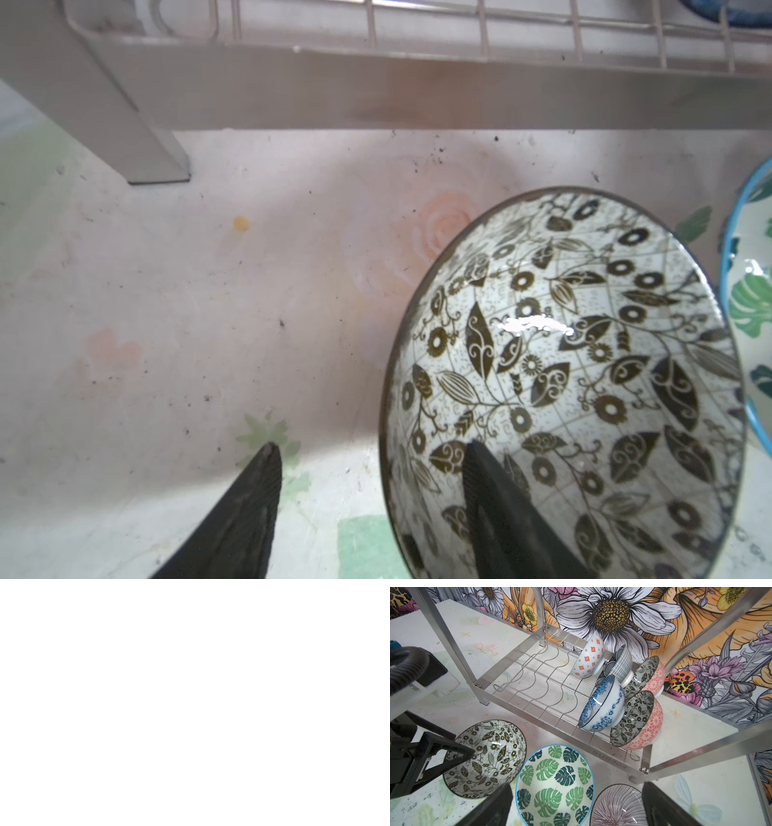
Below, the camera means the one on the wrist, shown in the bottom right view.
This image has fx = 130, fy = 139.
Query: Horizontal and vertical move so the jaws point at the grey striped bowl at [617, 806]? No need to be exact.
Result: 7 cm to the right; 16 cm down
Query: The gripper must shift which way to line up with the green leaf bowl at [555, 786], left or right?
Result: left
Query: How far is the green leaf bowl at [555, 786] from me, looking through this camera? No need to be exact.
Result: 25 cm
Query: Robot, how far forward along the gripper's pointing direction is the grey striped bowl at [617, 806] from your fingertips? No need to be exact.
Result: 8 cm
